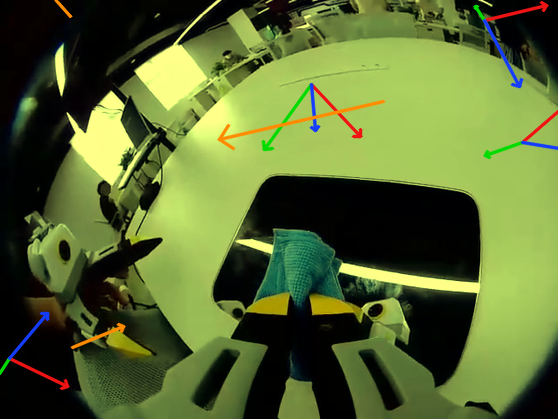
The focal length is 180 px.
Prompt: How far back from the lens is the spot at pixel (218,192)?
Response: Around 26.0 centimetres.

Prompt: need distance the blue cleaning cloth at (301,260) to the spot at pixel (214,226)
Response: Around 15.8 centimetres.

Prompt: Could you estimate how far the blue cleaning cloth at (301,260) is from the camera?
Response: Around 10.4 centimetres.

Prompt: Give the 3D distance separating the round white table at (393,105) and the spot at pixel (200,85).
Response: Around 513.2 centimetres.

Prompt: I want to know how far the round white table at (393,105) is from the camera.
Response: Around 20.1 centimetres.

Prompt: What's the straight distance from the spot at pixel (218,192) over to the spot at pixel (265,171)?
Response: Around 8.3 centimetres.

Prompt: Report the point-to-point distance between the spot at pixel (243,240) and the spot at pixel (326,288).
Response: Around 10.9 centimetres.

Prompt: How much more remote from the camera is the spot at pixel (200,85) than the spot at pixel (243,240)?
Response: Around 330.6 centimetres.

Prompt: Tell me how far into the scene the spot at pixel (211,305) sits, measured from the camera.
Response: Around 16.5 centimetres.

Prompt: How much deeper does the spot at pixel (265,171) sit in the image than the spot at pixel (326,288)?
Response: Around 13.0 centimetres.

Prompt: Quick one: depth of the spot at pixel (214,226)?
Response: Around 22.4 centimetres.

